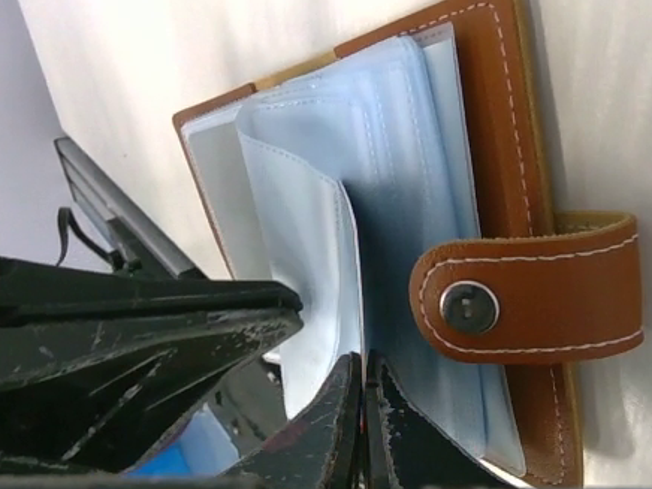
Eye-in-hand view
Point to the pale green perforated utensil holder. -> No pale green perforated utensil holder in this image
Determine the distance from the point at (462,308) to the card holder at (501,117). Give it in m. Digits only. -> 0.037
